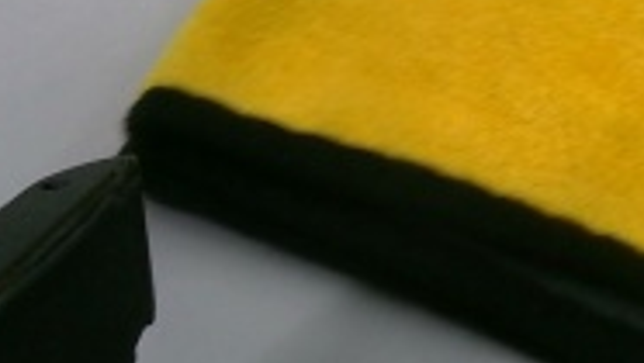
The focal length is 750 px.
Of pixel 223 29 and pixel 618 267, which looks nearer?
pixel 618 267

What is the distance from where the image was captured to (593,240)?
0.14 m

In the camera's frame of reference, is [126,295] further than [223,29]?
No

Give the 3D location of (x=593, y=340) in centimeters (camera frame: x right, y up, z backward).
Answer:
(5.1, -3.0, -13.6)

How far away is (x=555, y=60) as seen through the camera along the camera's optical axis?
0.16 meters

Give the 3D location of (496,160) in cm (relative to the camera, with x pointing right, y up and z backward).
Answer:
(3.5, 0.4, -14.7)

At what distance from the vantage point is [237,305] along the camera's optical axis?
5.97 inches

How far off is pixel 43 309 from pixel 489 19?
4.72 inches

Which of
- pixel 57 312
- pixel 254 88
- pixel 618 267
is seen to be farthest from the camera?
pixel 254 88

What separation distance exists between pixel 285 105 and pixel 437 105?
3.1 cm

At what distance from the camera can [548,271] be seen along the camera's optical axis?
13.7 cm

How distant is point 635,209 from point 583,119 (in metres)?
0.02

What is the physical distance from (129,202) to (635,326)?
92 mm

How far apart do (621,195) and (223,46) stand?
8.7cm

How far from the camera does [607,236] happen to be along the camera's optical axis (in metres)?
0.14

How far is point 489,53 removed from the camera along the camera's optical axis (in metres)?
0.16

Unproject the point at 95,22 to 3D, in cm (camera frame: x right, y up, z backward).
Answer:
(-5.4, 3.9, -18.6)

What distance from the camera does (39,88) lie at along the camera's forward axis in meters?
0.18

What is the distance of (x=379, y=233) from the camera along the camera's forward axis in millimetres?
145

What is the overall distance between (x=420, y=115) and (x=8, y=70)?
9.7cm

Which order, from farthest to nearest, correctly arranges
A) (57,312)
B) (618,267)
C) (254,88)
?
(254,88)
(618,267)
(57,312)

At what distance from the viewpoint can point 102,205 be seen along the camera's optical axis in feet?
0.28
